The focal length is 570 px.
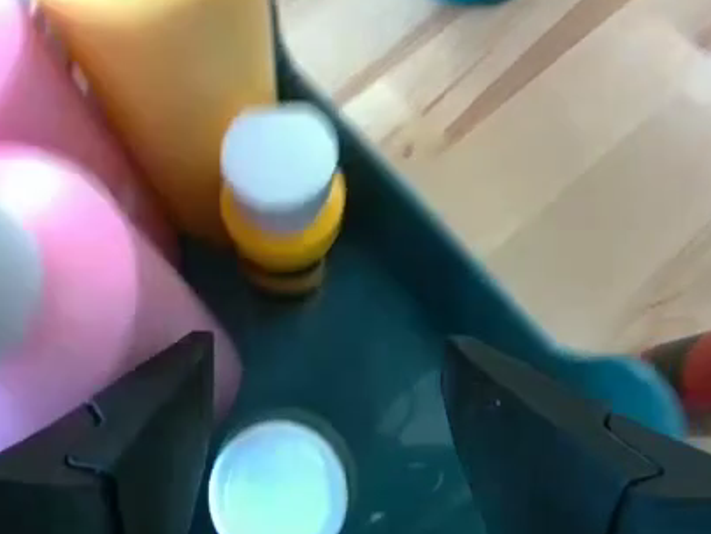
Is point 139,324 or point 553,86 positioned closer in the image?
point 139,324

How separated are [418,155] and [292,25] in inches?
3.35

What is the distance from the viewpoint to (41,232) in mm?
76

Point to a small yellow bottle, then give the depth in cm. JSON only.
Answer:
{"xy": [280, 204], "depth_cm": 12.5}

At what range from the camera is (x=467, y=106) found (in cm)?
25.2

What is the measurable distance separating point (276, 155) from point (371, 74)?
142 mm

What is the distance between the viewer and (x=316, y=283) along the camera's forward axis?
199 millimetres

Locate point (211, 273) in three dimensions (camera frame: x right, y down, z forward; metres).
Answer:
(-0.057, 0.002, 0.220)

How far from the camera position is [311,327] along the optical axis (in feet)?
0.71

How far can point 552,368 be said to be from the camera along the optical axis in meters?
0.17

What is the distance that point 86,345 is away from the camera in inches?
3.02

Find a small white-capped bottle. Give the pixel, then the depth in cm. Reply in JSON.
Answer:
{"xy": [276, 489], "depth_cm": 10.6}

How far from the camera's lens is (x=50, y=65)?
0.329ft

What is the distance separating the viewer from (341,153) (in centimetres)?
19.5

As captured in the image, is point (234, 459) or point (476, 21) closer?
point (234, 459)

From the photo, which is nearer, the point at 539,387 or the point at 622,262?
the point at 539,387

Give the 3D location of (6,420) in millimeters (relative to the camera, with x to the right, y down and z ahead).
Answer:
(-49, 21, 73)

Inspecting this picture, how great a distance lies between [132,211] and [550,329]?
0.523 feet
